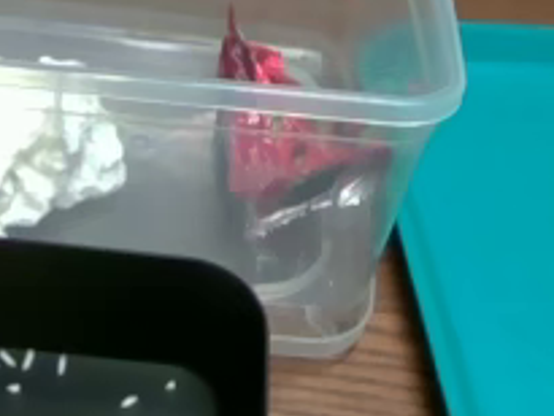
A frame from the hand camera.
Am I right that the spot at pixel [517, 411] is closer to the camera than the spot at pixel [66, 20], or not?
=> Yep.
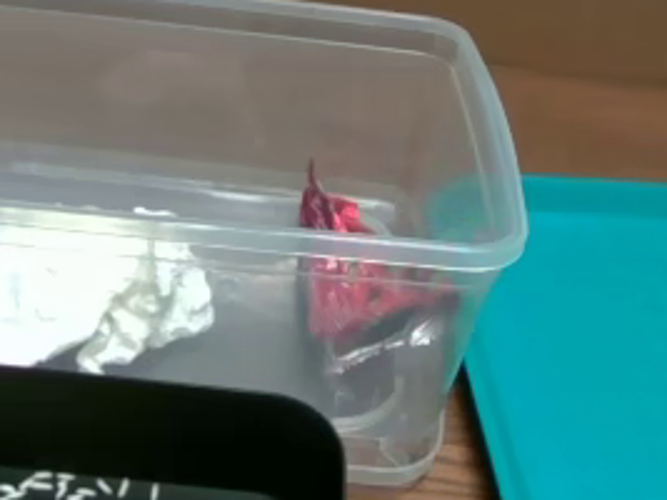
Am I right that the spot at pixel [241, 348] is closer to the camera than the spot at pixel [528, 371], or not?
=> Yep.
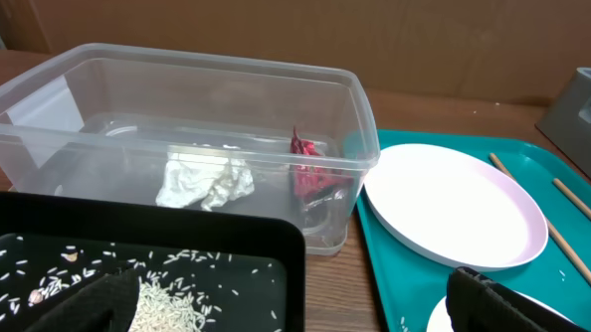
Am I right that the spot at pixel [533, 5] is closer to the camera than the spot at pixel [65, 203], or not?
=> Nope.
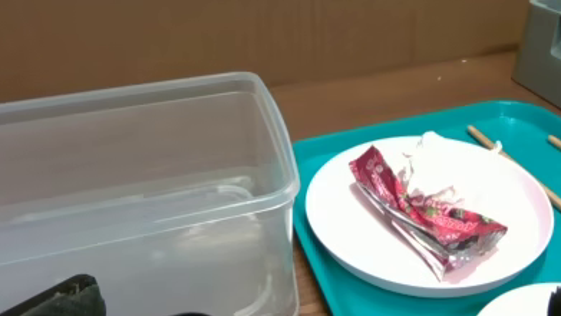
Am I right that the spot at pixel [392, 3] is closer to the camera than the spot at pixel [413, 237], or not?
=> Nope.
